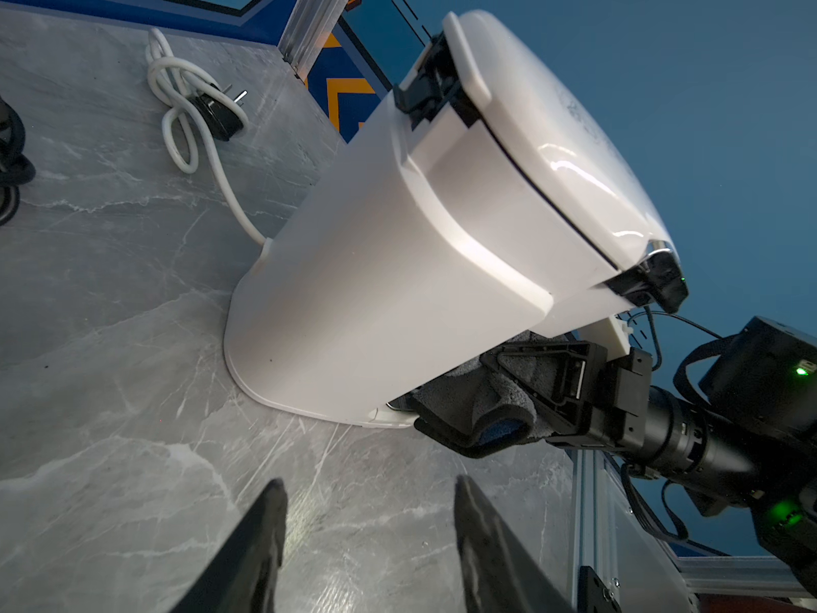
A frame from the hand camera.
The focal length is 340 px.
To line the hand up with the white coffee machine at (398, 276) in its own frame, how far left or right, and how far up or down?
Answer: right 11 millimeters and up 28 millimeters
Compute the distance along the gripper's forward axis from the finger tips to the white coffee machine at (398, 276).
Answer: 80 millimeters
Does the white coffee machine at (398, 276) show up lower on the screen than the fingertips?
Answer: no
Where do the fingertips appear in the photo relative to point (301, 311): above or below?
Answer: below
